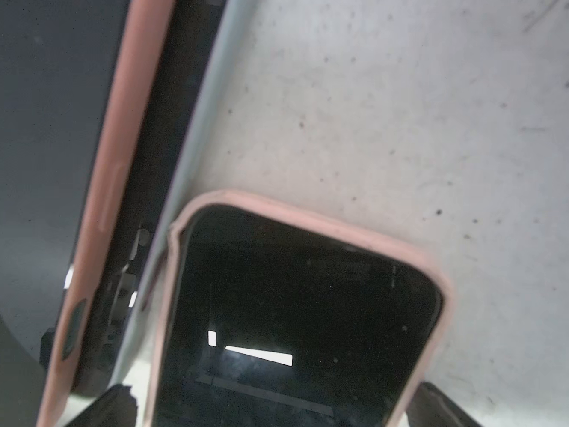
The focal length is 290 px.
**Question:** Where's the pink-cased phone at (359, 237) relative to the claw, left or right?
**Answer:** right

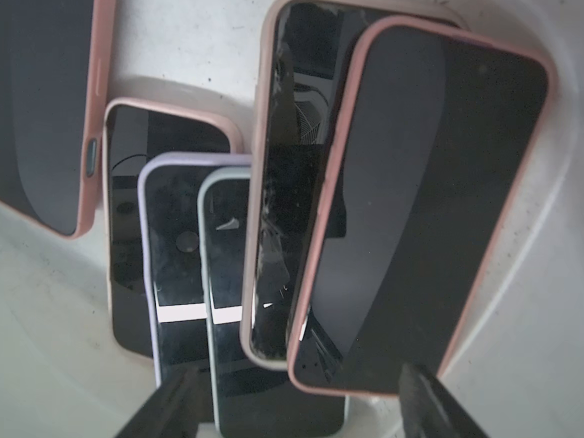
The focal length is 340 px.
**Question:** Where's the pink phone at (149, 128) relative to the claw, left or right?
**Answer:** left

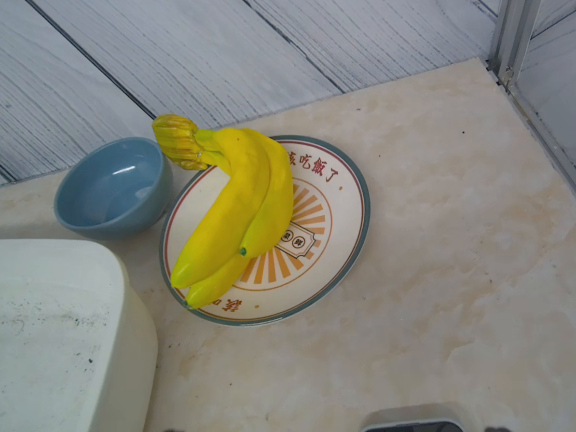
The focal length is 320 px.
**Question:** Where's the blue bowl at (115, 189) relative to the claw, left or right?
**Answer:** left

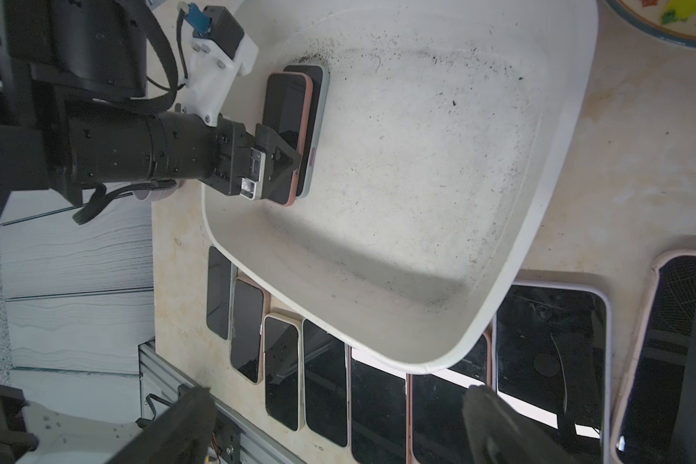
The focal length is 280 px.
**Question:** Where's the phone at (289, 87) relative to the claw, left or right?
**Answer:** left

